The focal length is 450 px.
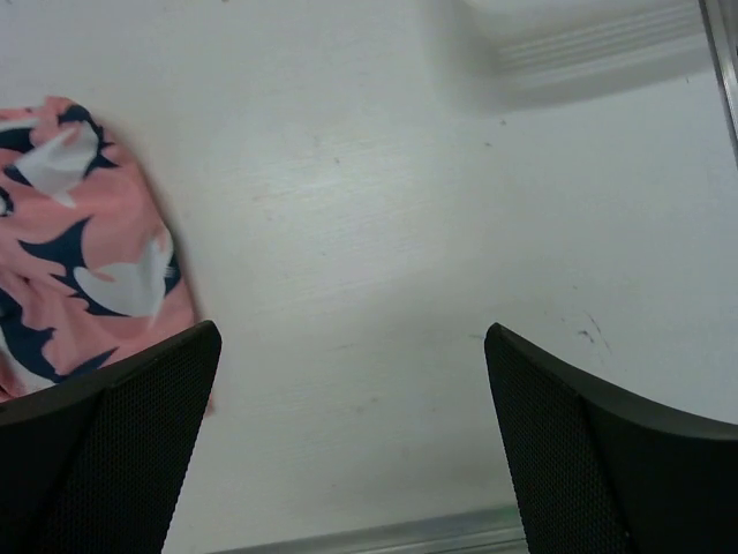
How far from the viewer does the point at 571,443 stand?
8.8 centimetres

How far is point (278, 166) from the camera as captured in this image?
1.270ft

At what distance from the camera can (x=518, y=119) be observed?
0.374 meters

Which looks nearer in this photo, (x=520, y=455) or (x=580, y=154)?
(x=520, y=455)

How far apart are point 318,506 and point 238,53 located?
1.301ft

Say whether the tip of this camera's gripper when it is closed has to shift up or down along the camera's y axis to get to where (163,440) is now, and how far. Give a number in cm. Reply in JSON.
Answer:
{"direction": "down", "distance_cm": 2.3}

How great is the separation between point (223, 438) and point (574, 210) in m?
0.354

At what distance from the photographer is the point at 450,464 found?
373mm

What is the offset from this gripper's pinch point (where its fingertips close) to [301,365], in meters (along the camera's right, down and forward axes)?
(-0.051, 0.054, 0.234)

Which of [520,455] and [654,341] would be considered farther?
[654,341]

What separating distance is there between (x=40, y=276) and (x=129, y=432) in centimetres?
33.7

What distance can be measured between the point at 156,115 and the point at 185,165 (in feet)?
0.169

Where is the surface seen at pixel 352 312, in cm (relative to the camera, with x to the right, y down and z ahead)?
(-1.4, 2.5, 38.1)

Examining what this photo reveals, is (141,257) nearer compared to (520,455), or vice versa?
(520,455)

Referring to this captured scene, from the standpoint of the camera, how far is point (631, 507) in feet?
0.223

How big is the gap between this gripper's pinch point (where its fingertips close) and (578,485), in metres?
0.082

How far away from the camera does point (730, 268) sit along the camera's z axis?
359mm

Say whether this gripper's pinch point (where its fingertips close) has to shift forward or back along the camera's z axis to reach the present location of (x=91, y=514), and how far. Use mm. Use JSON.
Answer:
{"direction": "back", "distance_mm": 66}

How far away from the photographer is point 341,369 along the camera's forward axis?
0.381 m

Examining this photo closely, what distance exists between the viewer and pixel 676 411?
0.080 meters

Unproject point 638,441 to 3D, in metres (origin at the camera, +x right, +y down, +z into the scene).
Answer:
(0.040, 0.024, 0.066)

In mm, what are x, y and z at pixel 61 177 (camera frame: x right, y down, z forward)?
(-247, -84, 358)

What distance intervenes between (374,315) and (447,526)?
0.614ft

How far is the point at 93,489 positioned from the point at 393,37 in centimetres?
39.5

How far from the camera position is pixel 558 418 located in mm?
94
